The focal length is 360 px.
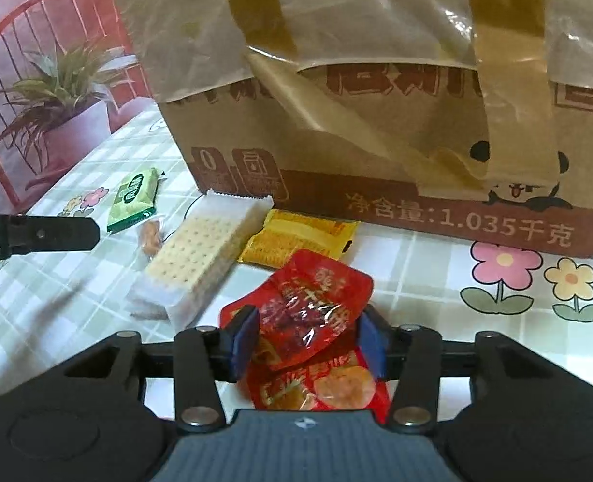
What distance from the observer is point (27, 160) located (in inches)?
22.11

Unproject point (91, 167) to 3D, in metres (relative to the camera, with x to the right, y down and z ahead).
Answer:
(-0.300, -0.103, 0.458)

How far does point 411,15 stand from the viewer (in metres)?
0.116

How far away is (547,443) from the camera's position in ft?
0.137

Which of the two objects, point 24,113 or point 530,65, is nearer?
point 530,65

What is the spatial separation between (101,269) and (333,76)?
0.773 feet

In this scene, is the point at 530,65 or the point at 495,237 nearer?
the point at 530,65

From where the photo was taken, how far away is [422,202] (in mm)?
186

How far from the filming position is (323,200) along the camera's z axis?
0.226 metres

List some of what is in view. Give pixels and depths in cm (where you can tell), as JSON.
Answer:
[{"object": "counter", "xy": [477, 307], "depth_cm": 15.9}, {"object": "yellow packet", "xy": [300, 239]}, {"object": "red snack packet", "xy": [315, 309], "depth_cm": 13.4}, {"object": "long clear-wrapped cracker pack", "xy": [196, 263]}]

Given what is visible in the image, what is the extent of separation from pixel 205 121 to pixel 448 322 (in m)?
0.190

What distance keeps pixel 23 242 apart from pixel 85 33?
57.5 cm

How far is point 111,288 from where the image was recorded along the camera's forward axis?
9.76 inches

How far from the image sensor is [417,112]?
148 mm

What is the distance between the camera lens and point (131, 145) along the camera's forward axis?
0.468m

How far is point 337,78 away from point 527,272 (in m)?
0.139

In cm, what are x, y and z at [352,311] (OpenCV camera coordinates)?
(2.0, 2.6, 13.1)

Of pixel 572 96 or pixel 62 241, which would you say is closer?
pixel 572 96
